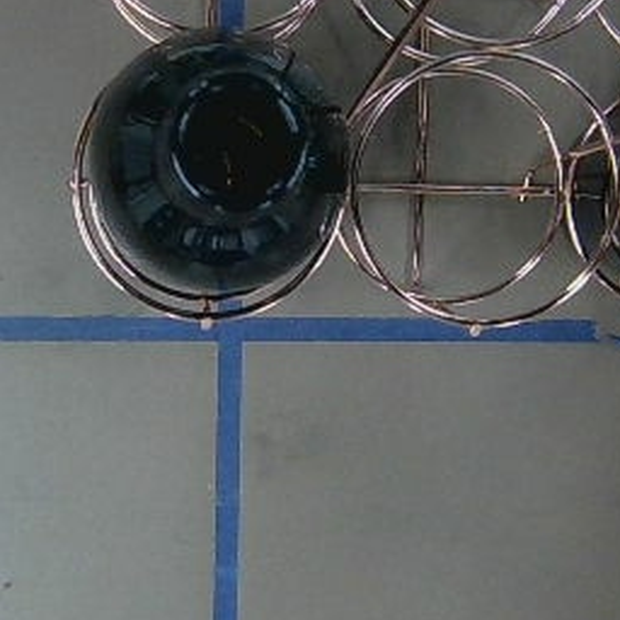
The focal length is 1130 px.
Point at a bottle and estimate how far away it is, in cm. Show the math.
Location: (214, 131)
Edge pixels: (85, 164), (345, 164)
Span in the image = 345 − 85 = 260 px
True span ≈ 7.0 cm
Distance from the camera = focal length × true span ÷ span in the image = 1130 × 7.0 ÷ 260 = 30.4 cm
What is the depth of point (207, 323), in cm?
46.4
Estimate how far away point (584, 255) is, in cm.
41.4
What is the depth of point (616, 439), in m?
0.477
